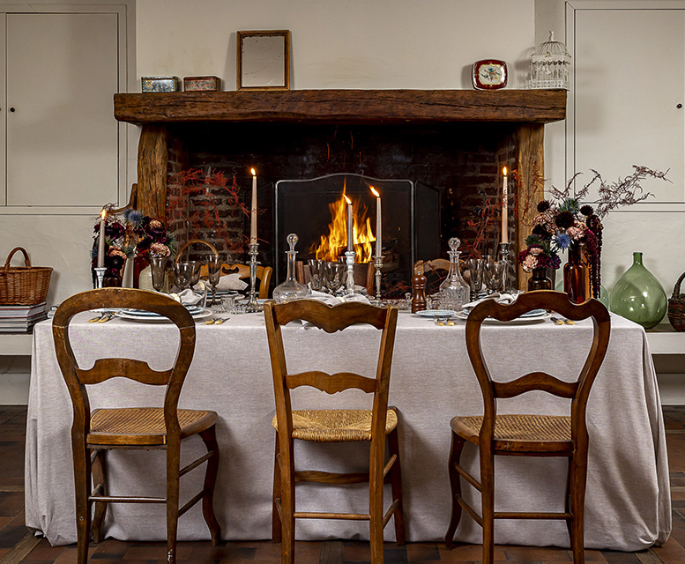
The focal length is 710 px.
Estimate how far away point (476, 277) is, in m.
2.602
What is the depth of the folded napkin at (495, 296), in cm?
254.3
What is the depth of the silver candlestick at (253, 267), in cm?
269.1
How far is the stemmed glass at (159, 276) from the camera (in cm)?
259.6
